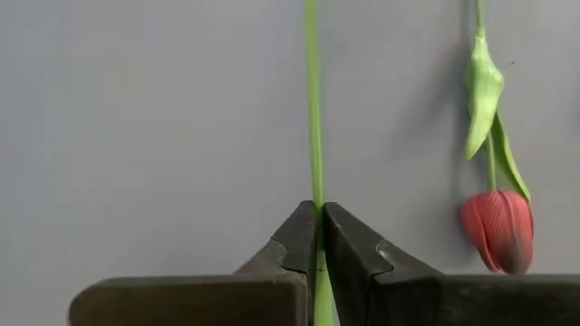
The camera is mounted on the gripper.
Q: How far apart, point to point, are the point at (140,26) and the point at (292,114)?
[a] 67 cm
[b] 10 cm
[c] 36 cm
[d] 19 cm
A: b
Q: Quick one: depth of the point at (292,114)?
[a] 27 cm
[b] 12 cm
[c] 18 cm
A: c
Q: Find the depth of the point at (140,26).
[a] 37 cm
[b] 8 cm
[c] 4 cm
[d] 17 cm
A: d
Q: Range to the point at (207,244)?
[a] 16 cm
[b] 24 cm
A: a
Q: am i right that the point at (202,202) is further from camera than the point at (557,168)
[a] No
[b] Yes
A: a
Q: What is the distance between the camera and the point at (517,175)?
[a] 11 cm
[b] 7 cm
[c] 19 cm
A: c
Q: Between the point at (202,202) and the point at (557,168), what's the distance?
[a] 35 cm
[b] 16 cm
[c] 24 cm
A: c
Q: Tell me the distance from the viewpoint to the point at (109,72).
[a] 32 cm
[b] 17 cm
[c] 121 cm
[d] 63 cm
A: b
